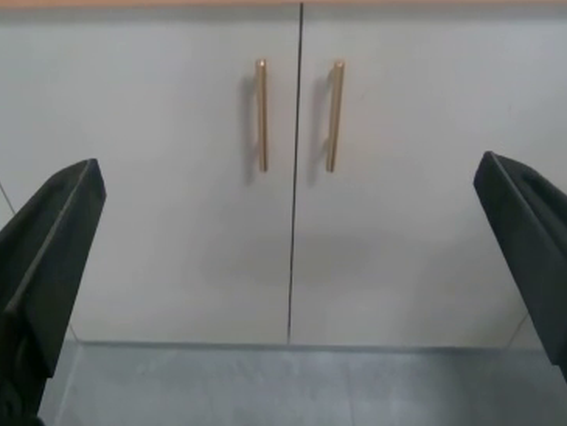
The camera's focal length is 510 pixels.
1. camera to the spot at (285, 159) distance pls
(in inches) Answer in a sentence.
In this image, the depth of the spot at (285, 159) is roughly 24.4 inches.
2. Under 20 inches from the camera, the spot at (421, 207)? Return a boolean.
false
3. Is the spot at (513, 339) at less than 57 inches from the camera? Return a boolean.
true
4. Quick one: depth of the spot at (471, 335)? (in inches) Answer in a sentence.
The z-distance from the camera to the spot at (471, 335) is 36.3 inches.
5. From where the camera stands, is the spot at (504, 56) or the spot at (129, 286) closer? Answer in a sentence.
Of the spot at (129, 286) and the spot at (504, 56), the one nearer the lens is the spot at (504, 56).
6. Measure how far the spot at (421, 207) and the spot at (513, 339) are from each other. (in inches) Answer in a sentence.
Measured in 3D, the distance from the spot at (421, 207) to the spot at (513, 339) is 16.4 inches.
